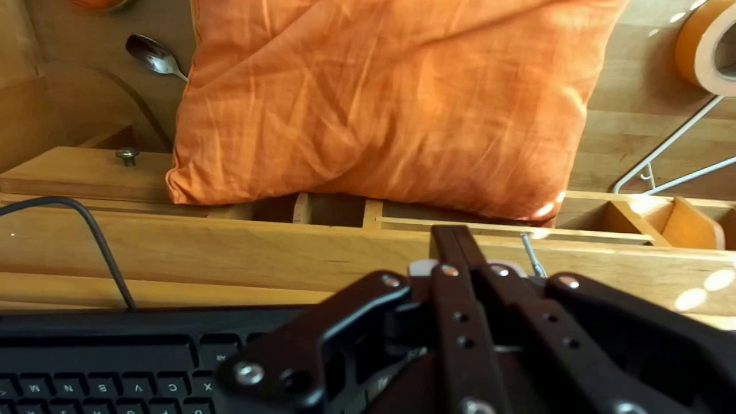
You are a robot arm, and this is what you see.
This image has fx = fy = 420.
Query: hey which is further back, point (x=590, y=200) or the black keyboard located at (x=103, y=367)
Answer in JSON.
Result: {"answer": "point (x=590, y=200)"}
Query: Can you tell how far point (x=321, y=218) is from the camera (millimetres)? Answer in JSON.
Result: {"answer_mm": 460}
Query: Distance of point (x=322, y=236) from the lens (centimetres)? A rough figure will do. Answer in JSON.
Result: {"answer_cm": 26}
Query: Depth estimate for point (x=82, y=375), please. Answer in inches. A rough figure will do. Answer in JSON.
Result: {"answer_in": 9}
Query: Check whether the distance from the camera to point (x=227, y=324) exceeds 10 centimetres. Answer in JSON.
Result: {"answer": true}
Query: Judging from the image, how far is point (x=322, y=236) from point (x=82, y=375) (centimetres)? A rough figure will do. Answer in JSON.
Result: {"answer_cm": 15}
